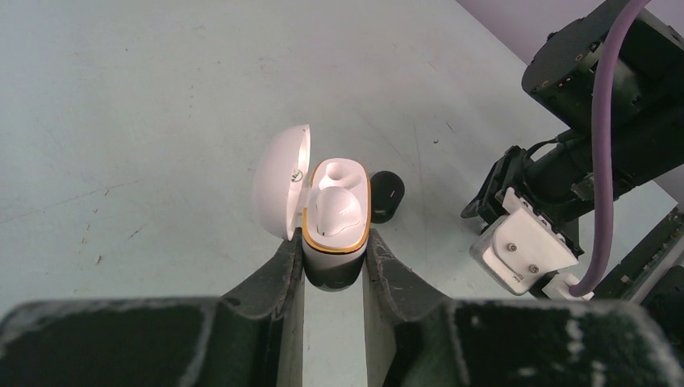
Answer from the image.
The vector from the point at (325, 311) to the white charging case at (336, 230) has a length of 20.5cm.
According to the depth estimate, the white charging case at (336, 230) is 10.9cm from the camera.
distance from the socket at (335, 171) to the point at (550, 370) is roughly 10.4cm
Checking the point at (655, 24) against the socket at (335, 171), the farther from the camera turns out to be the point at (655, 24).
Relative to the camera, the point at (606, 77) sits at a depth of 16.9cm.
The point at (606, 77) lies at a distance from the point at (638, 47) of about 5.3cm.
